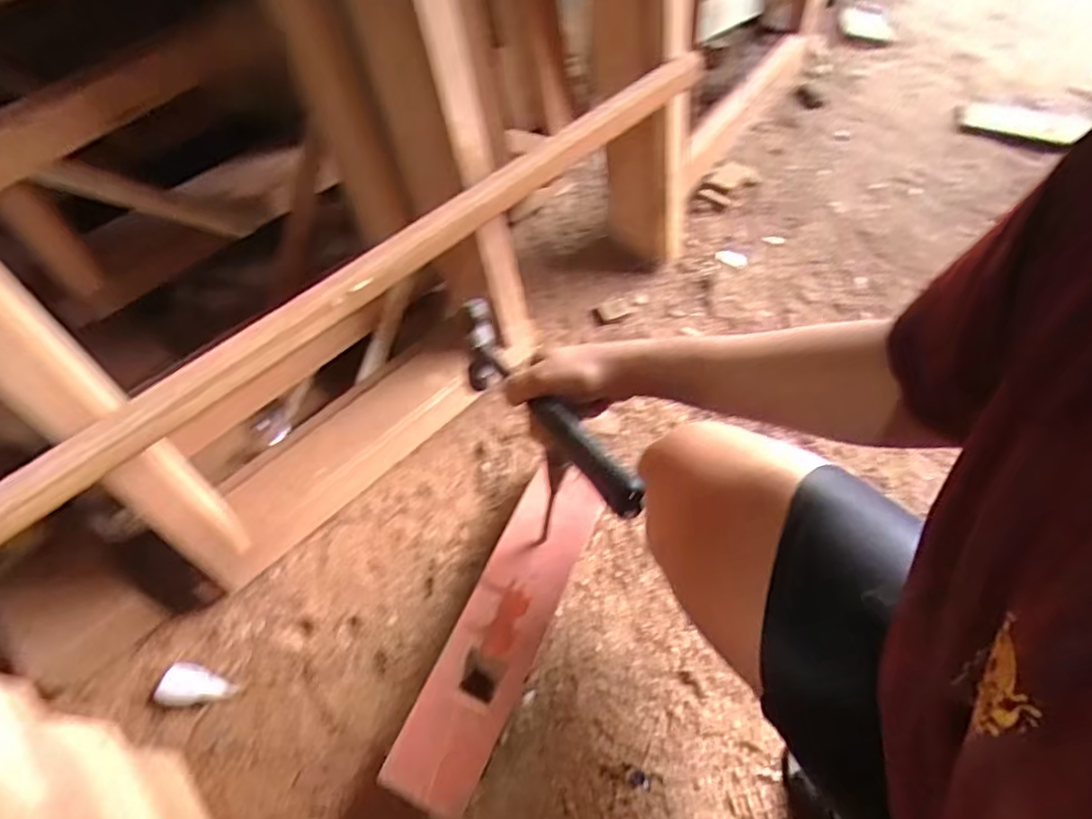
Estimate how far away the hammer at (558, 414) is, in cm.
55.1
